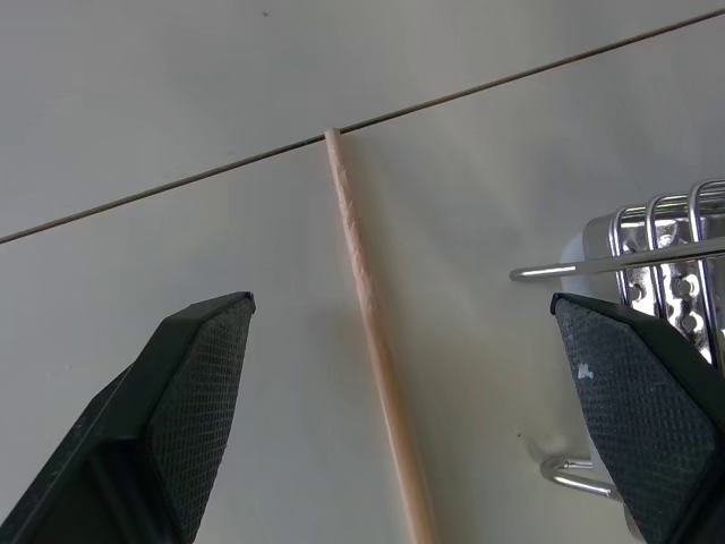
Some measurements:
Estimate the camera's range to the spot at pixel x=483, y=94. about 146 mm
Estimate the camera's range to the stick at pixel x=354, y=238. about 126 mm
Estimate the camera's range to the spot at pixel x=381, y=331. about 119 mm
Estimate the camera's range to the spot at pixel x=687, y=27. about 162 mm
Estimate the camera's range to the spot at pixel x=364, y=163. about 133 mm
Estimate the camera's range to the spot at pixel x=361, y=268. about 124 mm
